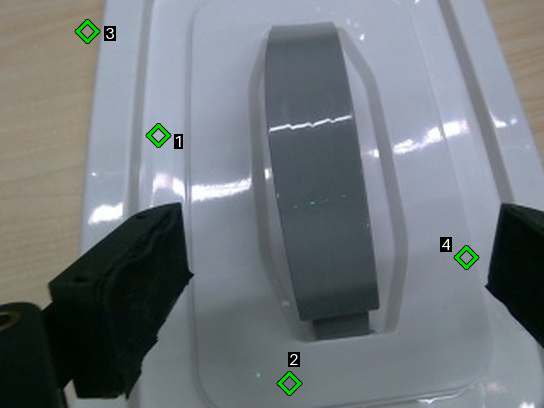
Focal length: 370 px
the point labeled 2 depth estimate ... 5 inches
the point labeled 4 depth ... 5 inches
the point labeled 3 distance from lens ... 7 inches
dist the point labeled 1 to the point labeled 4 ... 5 inches
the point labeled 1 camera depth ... 6 inches
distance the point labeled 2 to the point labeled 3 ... 7 inches
